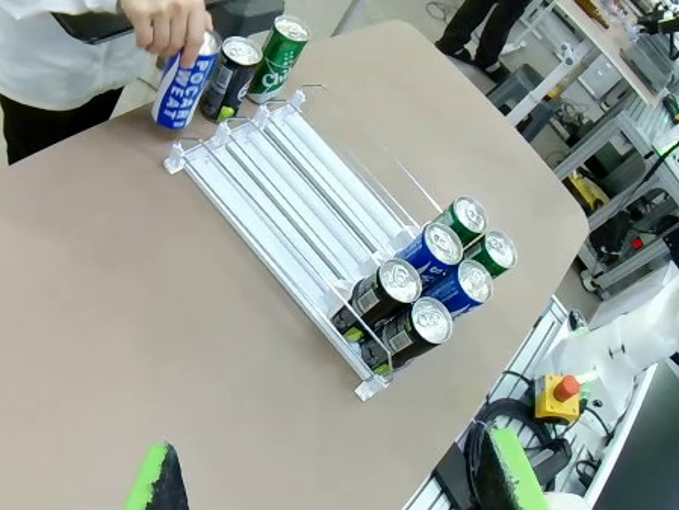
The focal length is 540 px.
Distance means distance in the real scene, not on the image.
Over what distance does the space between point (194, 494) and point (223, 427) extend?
0.078 meters

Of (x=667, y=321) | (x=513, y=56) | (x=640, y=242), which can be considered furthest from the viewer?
(x=513, y=56)

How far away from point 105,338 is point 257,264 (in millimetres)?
207

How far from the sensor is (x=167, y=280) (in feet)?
1.934

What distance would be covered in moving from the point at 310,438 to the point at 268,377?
0.083 meters

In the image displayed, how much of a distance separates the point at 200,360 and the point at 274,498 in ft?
0.550

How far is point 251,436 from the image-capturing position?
0.549m

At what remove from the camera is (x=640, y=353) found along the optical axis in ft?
2.850

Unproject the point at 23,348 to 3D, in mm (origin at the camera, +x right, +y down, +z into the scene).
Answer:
(-317, 89, 479)

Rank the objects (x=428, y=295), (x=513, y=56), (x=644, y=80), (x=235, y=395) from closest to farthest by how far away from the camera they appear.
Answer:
(x=235, y=395) < (x=428, y=295) < (x=644, y=80) < (x=513, y=56)

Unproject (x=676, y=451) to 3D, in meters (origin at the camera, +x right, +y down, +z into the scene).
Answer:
(0.753, 0.407, 0.989)

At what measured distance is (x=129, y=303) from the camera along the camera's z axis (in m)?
0.556

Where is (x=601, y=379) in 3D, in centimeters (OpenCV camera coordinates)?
(50.1, 22.3, 94.0)

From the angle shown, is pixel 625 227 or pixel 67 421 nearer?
pixel 67 421

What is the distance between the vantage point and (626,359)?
0.891 meters

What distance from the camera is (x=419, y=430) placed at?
0.649 m

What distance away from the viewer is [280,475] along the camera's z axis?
54.2 cm

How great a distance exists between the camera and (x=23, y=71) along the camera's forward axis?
2.249ft

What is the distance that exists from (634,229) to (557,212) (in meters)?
1.756

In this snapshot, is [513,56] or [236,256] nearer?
[236,256]

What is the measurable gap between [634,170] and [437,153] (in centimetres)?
193.9

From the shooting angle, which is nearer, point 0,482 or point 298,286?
point 0,482

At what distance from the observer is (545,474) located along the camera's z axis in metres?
0.828
